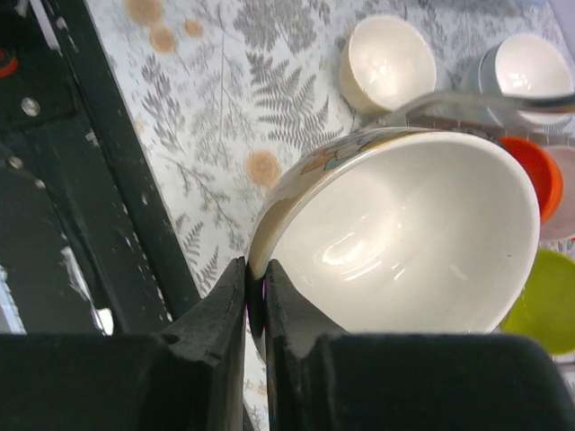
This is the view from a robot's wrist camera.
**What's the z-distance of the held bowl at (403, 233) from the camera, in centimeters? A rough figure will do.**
About 19 centimeters from the camera.

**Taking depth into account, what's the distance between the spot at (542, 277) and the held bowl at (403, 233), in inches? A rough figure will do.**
That's roughly 14 inches.

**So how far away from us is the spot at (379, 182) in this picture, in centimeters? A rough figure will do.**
That's 17 centimeters.

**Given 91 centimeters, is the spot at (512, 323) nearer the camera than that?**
Yes

